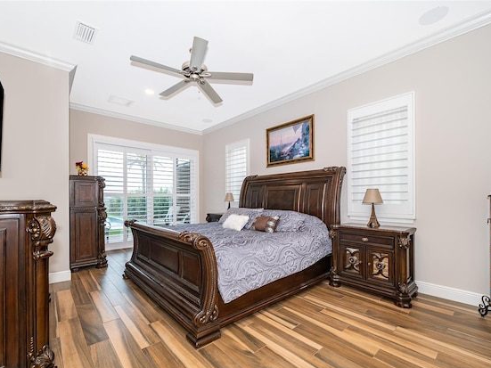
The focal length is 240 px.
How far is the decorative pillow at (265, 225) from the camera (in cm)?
333.2
